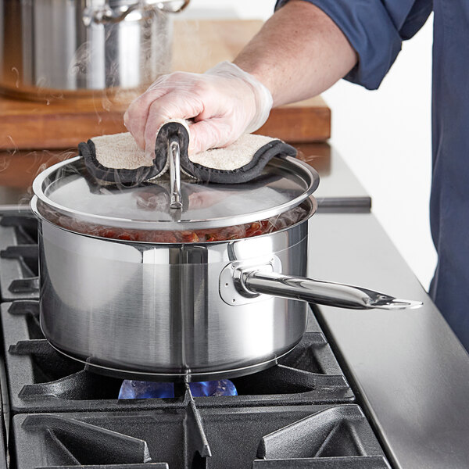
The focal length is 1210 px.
(1) Let me know the depth of the pot holder seen at (198, 166). In millimetres, please. Just the number.
Solution: 1101
(2) Compute the depth of the stainless steel saucepan seen at (179, 276) in camera coordinates. In millimetres, please. Just the number.
Solution: 979
(3) Say the depth of the clear plastic glove seen at (202, 104). In millimetres, please. Just the number.
Solution: 1183
